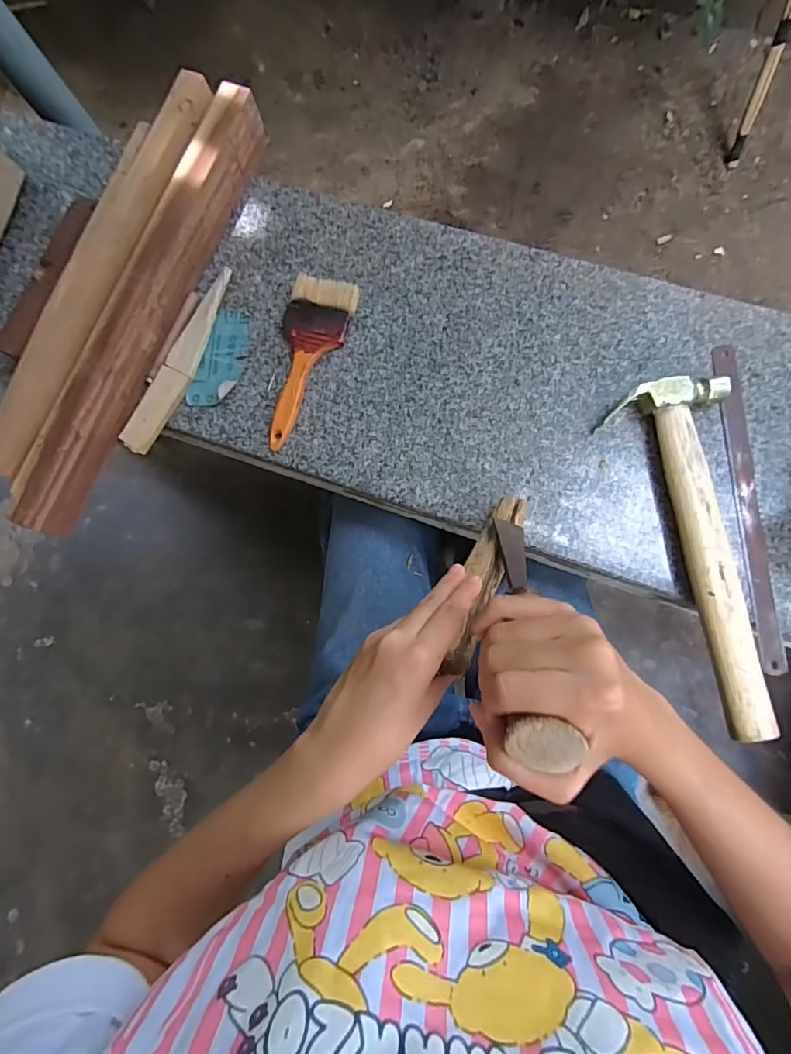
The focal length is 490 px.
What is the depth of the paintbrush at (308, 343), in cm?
49.6
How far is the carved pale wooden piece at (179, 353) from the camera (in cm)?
50.6
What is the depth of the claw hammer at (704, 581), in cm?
43.2
